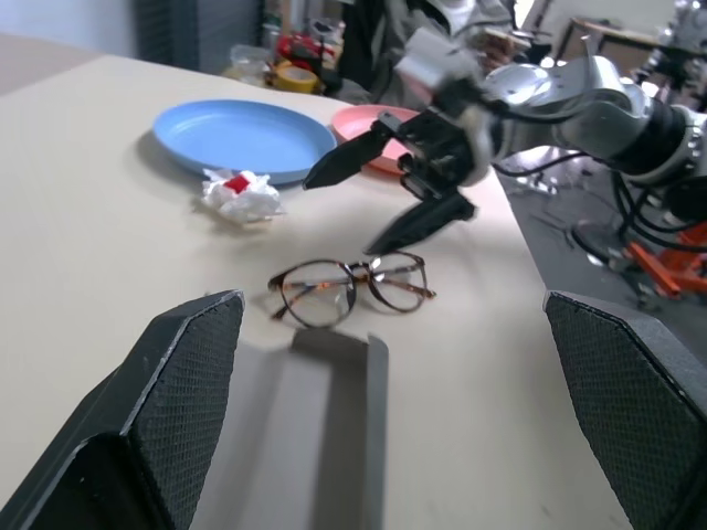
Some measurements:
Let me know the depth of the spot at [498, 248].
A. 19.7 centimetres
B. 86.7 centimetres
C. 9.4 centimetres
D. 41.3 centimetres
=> D.
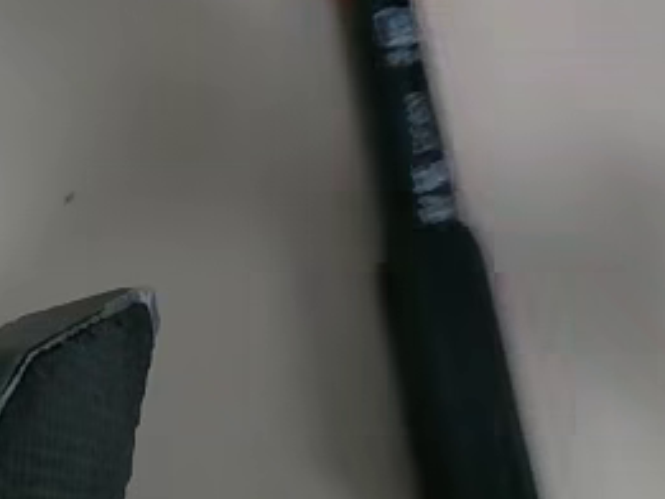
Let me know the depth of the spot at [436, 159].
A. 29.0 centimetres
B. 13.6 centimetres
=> B.
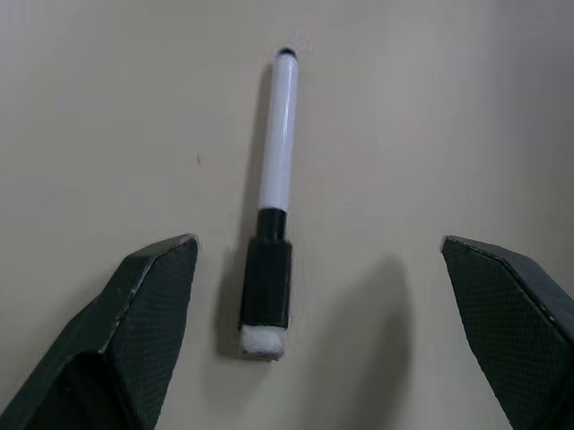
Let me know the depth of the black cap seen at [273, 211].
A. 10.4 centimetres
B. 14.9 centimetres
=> A.
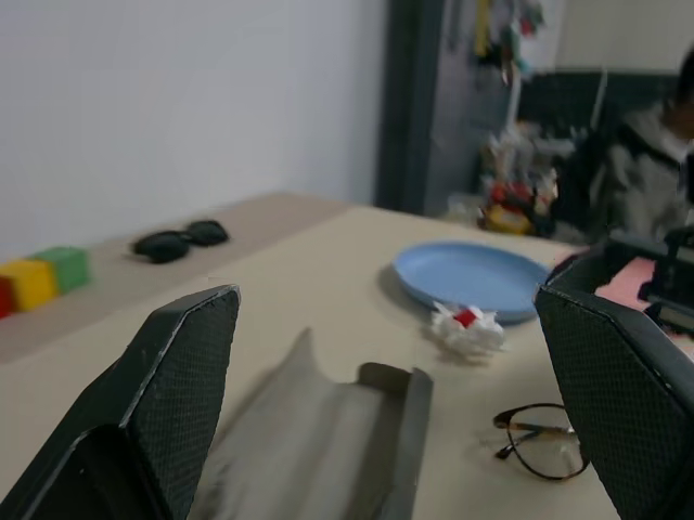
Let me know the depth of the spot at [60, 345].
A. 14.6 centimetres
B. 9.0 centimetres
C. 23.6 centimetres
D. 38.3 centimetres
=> D.
